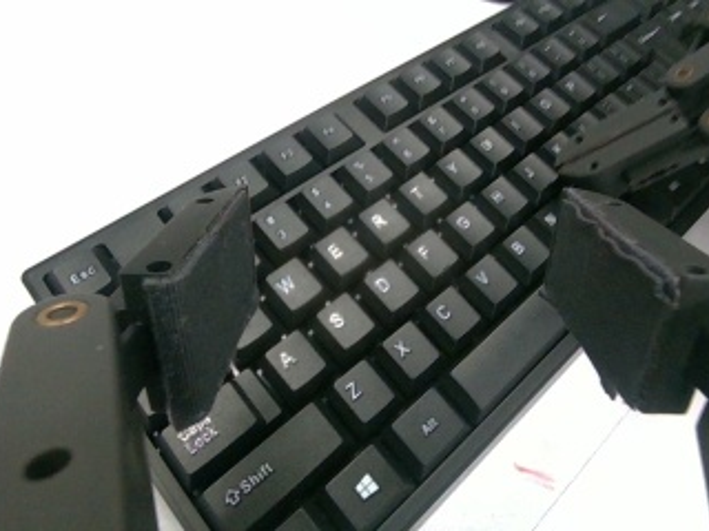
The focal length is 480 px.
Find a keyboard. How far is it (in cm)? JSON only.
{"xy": [406, 341], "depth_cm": 14.5}
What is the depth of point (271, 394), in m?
0.135
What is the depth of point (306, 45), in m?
0.228
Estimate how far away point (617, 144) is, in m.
0.164
